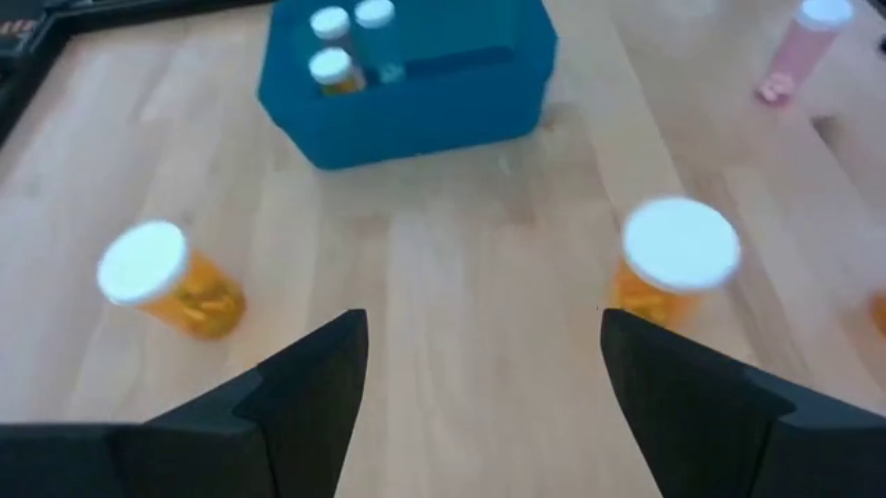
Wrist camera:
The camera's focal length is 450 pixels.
Horizontal move in the image needed to bring the blue bin at pixel (465,98) to the round white cap at pixel (681,246): right.
The pale blue bottle at pixel (382,54), compared to the round white cap at pixel (681,246), appears on the left side in the image.
Camera depth of the round white cap at pixel (681,246) relative to the pale blue bottle at pixel (382,54): closer.
For the round white cap at pixel (681,246) versus the blue bin at pixel (465,98) in the camera frame, the vertical direction is down.
best vertical move in the frame to get closer to the pale blue bottle at pixel (382,54): up
